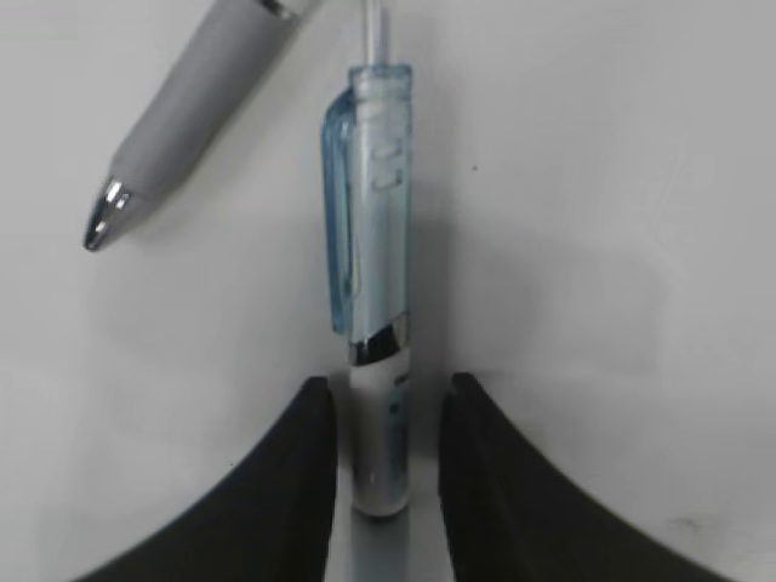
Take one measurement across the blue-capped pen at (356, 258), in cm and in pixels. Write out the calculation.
Physical span ≈ 1.4 cm
Edges: (327, 258), (408, 258)
Apparent span = 408 - 327 = 81 px
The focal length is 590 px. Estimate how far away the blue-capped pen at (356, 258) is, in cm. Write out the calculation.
Depth = focal length * physical span / apparent span = 590 * 1.4 / 81 = 10.2 cm
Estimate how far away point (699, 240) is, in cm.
11.1
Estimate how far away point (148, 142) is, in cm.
10.1
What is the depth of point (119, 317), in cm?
12.2
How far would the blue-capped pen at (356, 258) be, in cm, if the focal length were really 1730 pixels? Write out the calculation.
Depth = focal length * physical span / apparent span = 1730 * 1.4 / 81 = 29.9 cm
